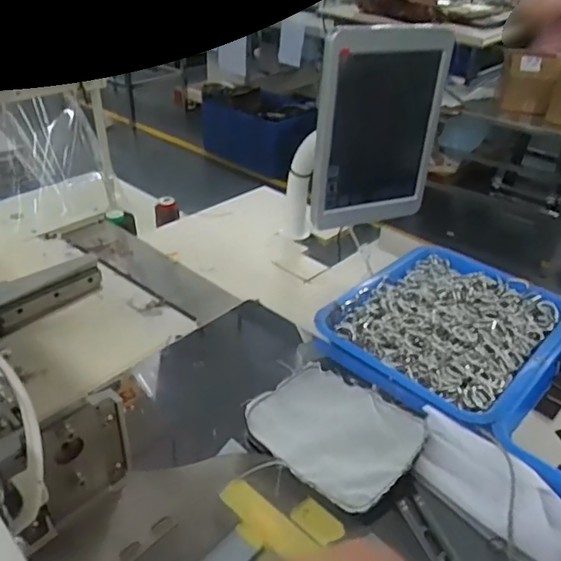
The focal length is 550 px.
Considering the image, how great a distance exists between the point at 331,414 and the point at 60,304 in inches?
12.07

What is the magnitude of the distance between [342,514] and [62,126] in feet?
2.547

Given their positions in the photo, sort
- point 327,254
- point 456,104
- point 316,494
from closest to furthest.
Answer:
point 316,494 → point 327,254 → point 456,104

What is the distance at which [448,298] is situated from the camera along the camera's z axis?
67.2cm

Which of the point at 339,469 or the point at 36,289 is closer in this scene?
the point at 339,469

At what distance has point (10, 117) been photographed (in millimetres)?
875

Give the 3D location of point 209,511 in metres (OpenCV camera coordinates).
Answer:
(-0.054, 0.176, 0.420)

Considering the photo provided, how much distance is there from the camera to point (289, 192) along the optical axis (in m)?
0.841

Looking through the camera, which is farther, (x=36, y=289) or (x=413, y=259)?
(x=413, y=259)

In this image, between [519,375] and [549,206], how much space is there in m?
2.321

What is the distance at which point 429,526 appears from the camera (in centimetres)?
43.0

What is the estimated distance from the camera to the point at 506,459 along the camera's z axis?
0.477 m

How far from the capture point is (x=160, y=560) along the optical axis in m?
0.382

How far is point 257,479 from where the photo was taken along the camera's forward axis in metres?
0.453

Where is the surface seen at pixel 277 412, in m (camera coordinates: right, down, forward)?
(-0.002, 0.119, 0.500)

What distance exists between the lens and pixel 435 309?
65.4 centimetres

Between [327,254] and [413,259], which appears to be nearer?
[413,259]

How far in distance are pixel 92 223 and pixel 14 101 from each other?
0.794 ft

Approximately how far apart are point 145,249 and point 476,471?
1.649 feet

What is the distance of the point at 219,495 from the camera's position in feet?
1.434

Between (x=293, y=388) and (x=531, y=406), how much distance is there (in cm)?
24.6

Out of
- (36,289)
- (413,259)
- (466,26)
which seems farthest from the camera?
(466,26)

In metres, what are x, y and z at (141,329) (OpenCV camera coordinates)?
(-0.155, 0.055, 0.619)
